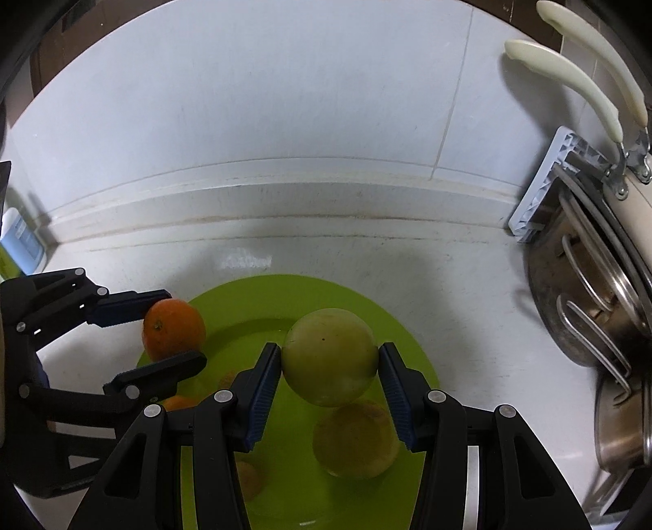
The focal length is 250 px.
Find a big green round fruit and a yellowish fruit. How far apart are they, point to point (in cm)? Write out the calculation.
Big green round fruit: at (329, 354), depth: about 10.3 cm
Yellowish fruit: at (354, 442), depth: about 10.4 cm
Difference across the image: about 5.0 cm
Depth difference = 10.4 - 10.3 = 0.1 cm
Distance = sqrt(difference across the image^2 + depth difference^2) = sqrt(5.0^2 + 0.1^2) = 5.0 cm
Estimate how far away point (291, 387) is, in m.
0.113
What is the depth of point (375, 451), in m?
0.101
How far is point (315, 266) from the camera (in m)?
0.228
